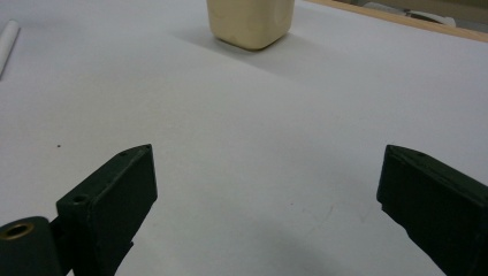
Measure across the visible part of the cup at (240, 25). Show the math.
Actual size ≈ 9.4 cm
Edges: (210, 25), (290, 25)
Size in pixels = 290 - 210 = 80 px
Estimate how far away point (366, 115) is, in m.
0.210
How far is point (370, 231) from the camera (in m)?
0.141
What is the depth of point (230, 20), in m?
0.268
